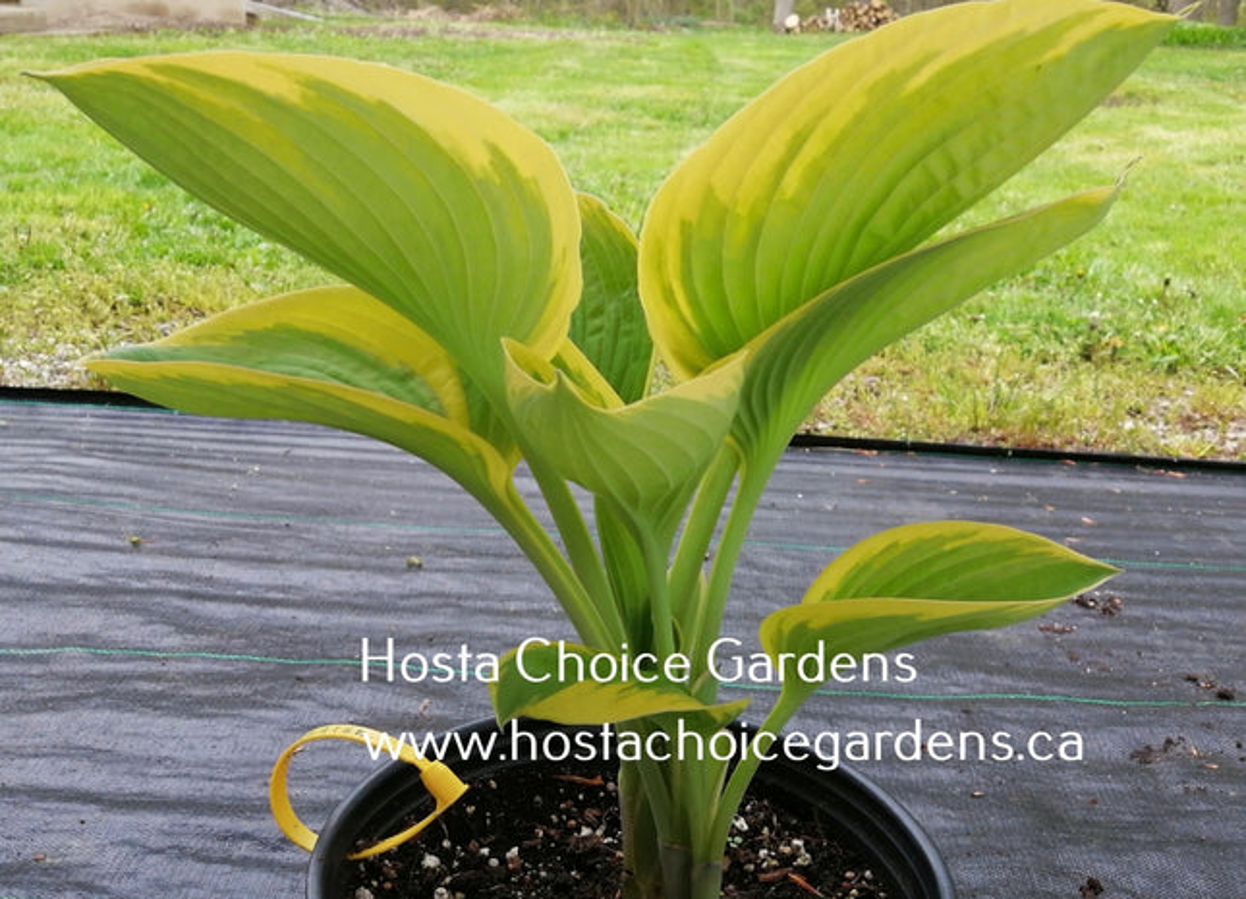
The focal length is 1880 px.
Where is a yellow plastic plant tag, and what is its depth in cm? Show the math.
Pixel: (368, 737)
Edge pixels: (269, 789), (464, 783)
Size in the image = √((464 − 269)² + (789 − 783)²) = 195 px
Physical size ≈ 6.2 cm
Distance = focal length × physical size ÷ size in the image = 1880 × 6.2 ÷ 195 = 59.8 cm
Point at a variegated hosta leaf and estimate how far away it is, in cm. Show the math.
Pixel: (366, 184)
Edge pixels: (41, 76), (578, 281)
Size in the image = √((578 − 41)² + (281 − 76)²) = 575 px
Physical size ≈ 13.5 cm
Distance = focal length × physical size ÷ size in the image = 1880 × 13.5 ÷ 575 = 44.1 cm
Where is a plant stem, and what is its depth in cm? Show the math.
Pixel: (723, 579)
Edge pixels: (698, 696), (752, 468)
Size in the image = √((752 − 698)² + (696 − 468)²) = 234 px
Physical size ≈ 7.0 cm
Distance = focal length × physical size ÷ size in the image = 1880 × 7.0 ÷ 234 = 56.2 cm
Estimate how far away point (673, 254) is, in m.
0.481
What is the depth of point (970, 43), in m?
0.442
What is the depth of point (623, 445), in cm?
45.5
